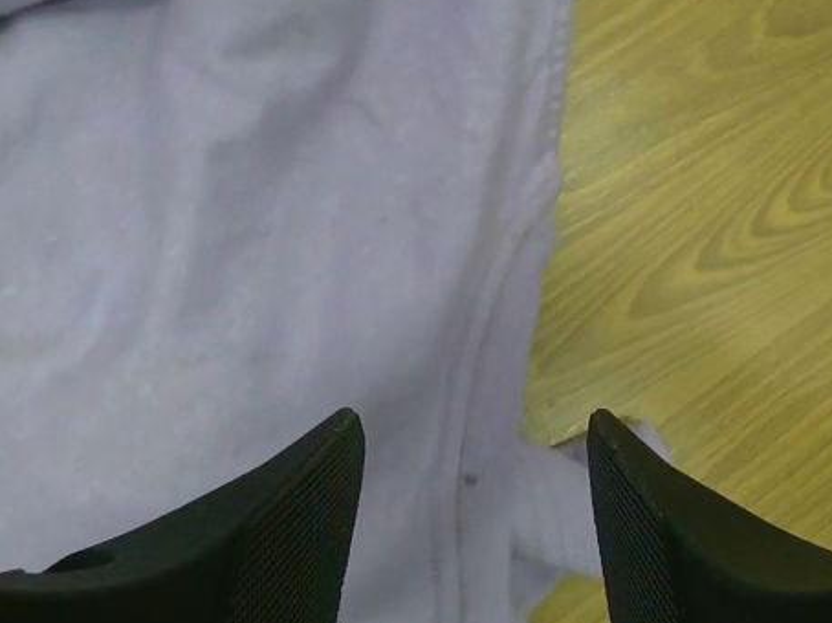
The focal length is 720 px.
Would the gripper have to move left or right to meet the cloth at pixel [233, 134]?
For the cloth at pixel [233, 134], it's left.
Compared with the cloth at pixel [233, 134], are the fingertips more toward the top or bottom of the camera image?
The fingertips are nearer the bottom of the camera image than the cloth at pixel [233, 134].
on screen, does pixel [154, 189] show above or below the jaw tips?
Pixel [154, 189] appears above the jaw tips in the photo.
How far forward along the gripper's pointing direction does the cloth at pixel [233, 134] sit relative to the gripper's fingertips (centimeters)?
Roughly 11.0 centimeters.
